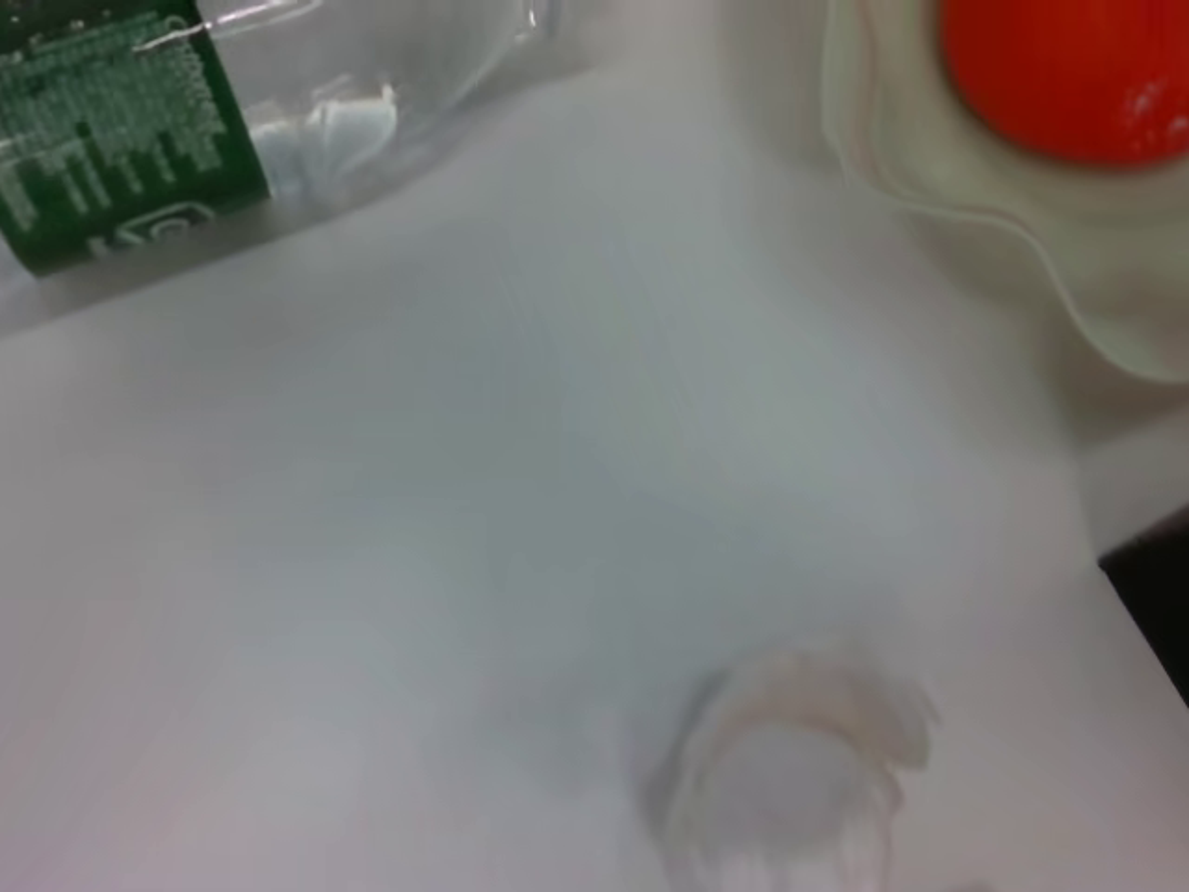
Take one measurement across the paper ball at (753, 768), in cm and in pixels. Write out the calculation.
Real size ≈ 6.2 cm
Edges: (656, 768), (924, 768)
Size in pixels = 924 - 656 = 268 px
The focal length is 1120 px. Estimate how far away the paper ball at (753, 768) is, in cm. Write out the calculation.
Distance from the camera = focal length * real size / size in pixels = 1120 * 6.2 / 268 = 25.9 cm
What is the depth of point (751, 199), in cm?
29.9
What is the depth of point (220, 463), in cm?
26.4
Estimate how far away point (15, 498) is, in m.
0.26
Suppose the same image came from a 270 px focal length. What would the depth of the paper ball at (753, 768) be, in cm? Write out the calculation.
Distance from the camera = focal length * real size / size in pixels = 270 * 6.2 / 268 = 6.2 cm
